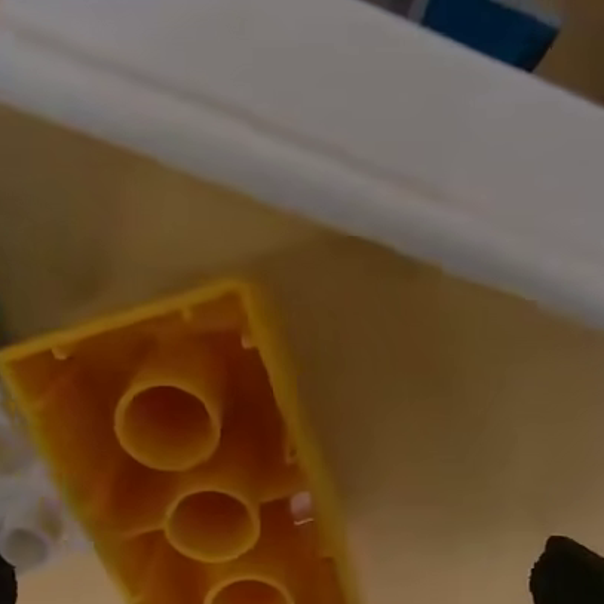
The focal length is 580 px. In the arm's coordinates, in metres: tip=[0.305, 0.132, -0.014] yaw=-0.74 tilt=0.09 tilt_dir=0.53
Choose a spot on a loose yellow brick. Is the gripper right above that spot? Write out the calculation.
Loose yellow brick: pixel (209, 598)
Going straight down, the gripper lands at: (268, 570)
Error right in the image ≈ -0.009 m
Error up in the image ≈ 0.001 m
Image right, in the arm's axes = (cos(yaw), sin(yaw)) = (cos(-0.74), sin(-0.74)) = (0.738, -0.674)
Image up, in the arm's axes = (-sin(yaw), cos(yaw)) = (0.674, 0.738)
Move = error right × image right + error up × image up = -0.009 × (0.738, -0.674) + 0.001 × (0.674, 0.738) = (-0.006, 0.007) m
Goal = tip + move = (0.305, 0.132) + (-0.006, 0.007) = (0.299, 0.139) m
Length of the move = √((-0.006)² + 0.007²) = 0.009 m
Lined up (within 0.02 m)? 0.009 < 0.02, so yes
